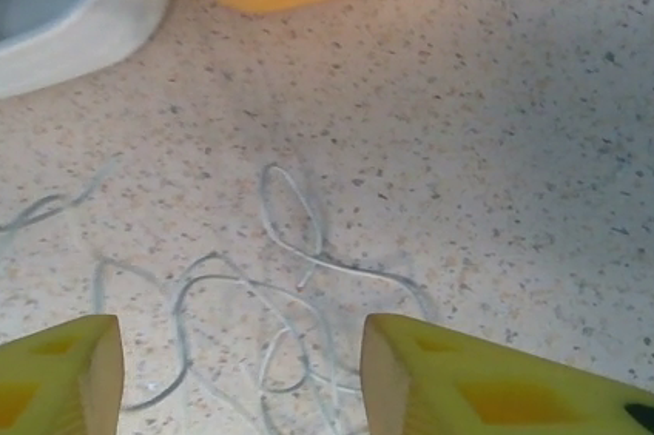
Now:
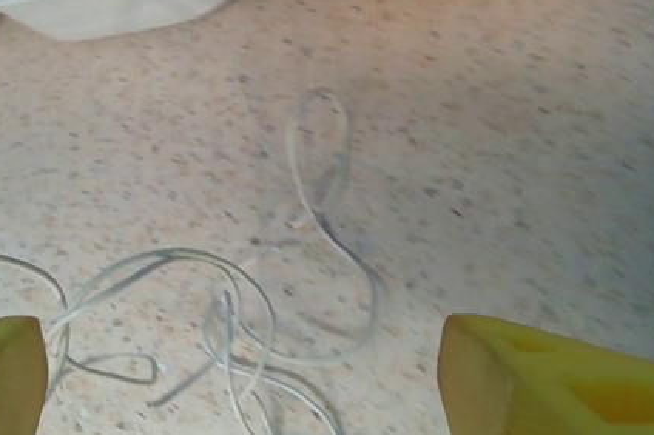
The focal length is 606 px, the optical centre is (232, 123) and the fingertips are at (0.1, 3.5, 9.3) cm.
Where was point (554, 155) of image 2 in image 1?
[452, 133]
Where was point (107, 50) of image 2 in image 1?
[37, 101]
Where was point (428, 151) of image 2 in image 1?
[349, 148]
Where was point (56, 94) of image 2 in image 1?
out of view
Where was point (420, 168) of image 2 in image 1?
[345, 164]
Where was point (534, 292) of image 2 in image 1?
[456, 250]
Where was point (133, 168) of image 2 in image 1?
[86, 209]
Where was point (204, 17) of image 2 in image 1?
[127, 58]
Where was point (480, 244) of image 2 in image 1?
[406, 219]
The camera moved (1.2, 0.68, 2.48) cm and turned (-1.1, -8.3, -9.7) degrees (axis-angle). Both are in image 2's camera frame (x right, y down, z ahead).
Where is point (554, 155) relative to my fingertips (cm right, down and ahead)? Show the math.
In image 1: (452, 133)
Lens distortion: small
Corrected for the turn = (452, 133) rotated by (1.1, 8.3, 9.7) degrees = (553, 169)
Shift in y = 169 - 155 = 14 px
Pixels from centre = 169 - 123 = 46 px
Depth = (focal length * move down - pixels from centre * move ahead) / shift = (606 * 0.68 - 46 * 2.48) / 14 = (412.08 - 114.08) / 14 = 298 / 14 = 21.3 cm
Right of the camera = (x - centre x) * depth / focal length = (554 - 232) * 21.3 / 606 = 11.3 cm
Down from the camera = (y - centre y) * depth / focal length = (155 - 123) * 21.3 / 606 = 1.1 cm
Offset = (right, down, depth) - fingertips = (11.3, 1.1, 21.3) - (0.1, 3.5, 9.3) = (11.2, -2.4, 12.0) cm
Between the fingers? no
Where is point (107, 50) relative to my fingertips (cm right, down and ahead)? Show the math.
In image 1: (37, 101)
Lens distortion: small
Corrected for the turn = (37, 101) rotated by (1.1, 8.3, 9.7) degrees = (137, 66)
Shift in x = 137 - 107 = 30 px
Pixels from centre = 137 - 232 = -95 px
Depth = (focal length * move right - pixels from centre * move ahead) / shift = (606 * 1.2 - (-95) * 2.48) / 30 = (727.2 - (-235.6)) / 30 = 962.8 / 30 = 32.1 cm
Right of the camera = (x - centre x) * depth / focal length = (107 - 232) * 32.1 / 606 = -6.6 cm
Down from the camera = (y - centre y) * depth / focal length = (50 - 123) * 32.1 / 606 = -3.9 cm
Offset = (right, down, depth) - fingertips = (-6.6, -3.9, 32.1) - (0.1, 3.5, 9.3) = (-6.7, -7.4, 22.8) cm
Between the fingers? no
